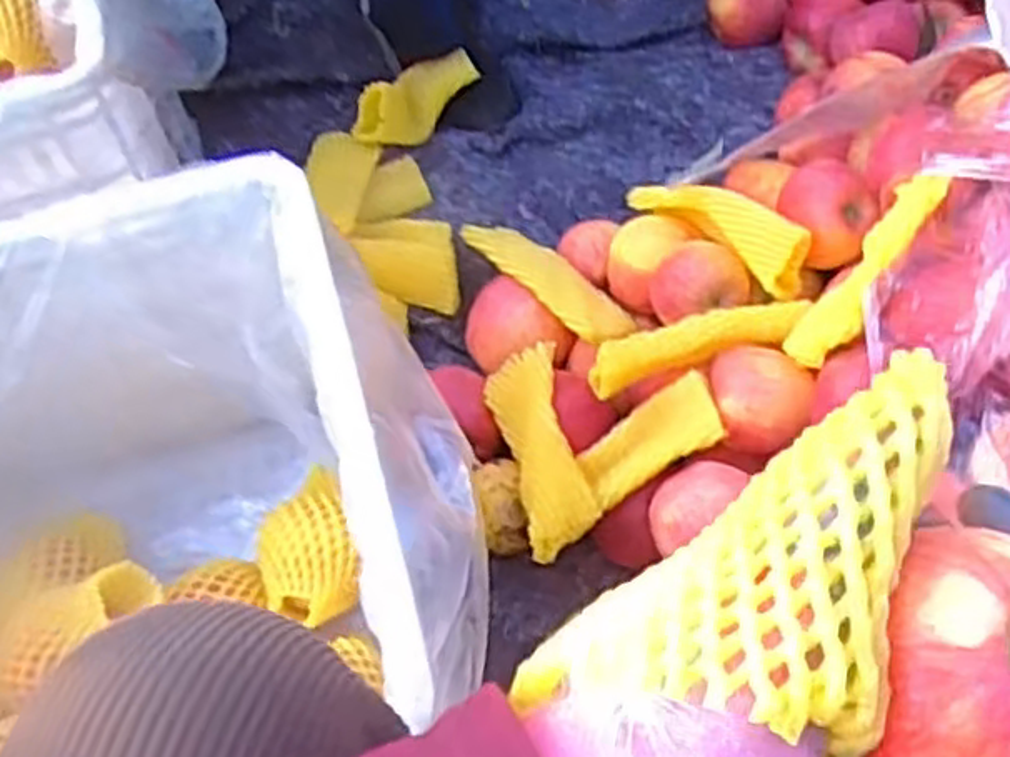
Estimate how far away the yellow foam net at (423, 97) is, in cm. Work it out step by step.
Edges: (350, 133), (480, 75)
True size ≈ 12.7 cm
Size in pixels = √((480 − 350)² + (133 − 75)²) = 142 px
Focal length ≈ 1060 px
Depth = focal length × true size / size in pixels = 1060 × 12.7 / 142 = 94.8 cm
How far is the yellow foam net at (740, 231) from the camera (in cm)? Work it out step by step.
Edges: (633, 188), (800, 294)
True size ≈ 14.0 cm
Size in pixels = √((800 − 633)² + (294 − 188)²) = 198 px
Depth = focal length × true size / size in pixels = 1060 × 14.0 / 198 = 74.9 cm
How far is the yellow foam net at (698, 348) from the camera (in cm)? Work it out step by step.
Edges: (587, 376), (810, 304)
True size ≈ 15.9 cm
Size in pixels = √((810 − 587)² + (376 − 304)²) = 234 px
Depth = focal length × true size / size in pixels = 1060 × 15.9 / 234 = 72.0 cm
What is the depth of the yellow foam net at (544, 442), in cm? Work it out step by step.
Edges: (511, 355), (569, 545)
True size ≈ 13.6 cm
Size in pixels = √((569 − 511)² + (545 − 355)²) = 199 px
Depth = focal length × true size / size in pixels = 1060 × 13.6 / 199 = 72.4 cm
